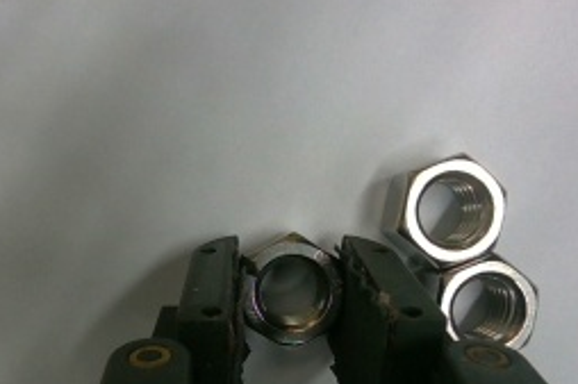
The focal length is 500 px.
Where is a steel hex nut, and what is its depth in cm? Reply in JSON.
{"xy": [490, 294], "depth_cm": 10.7}
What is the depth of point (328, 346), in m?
0.109
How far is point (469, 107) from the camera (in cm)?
10.8
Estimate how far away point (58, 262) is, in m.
0.109
